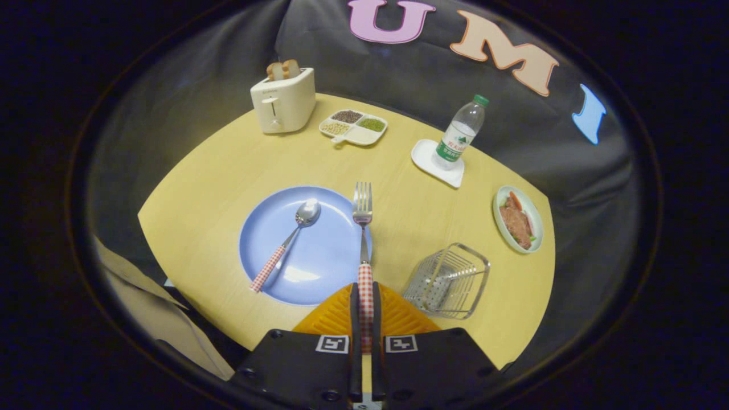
[request] Depth estimate for pixel (305, 346), please. (in cm) No need to be exact. Write numbers in words.
[reply] six centimetres
[request] Depth estimate for pixel (241, 317), please. (in cm) No need to be exact. Write numbers in words.
[reply] twenty centimetres
[request] Depth estimate for pixel (423, 77), please. (in cm) No need to be exact. Write numbers in words.
[reply] forty-one centimetres
[request] Depth estimate for pixel (463, 219), please. (in cm) No need to be exact. Write numbers in words.
[reply] thirty-five centimetres
[request] Depth estimate for pixel (414, 335), please. (in cm) No need to be exact. Write numbers in words.
[reply] seven centimetres
[request] Depth estimate for pixel (246, 159), please. (in cm) No need to be exact. Write numbers in words.
[reply] thirty-six centimetres
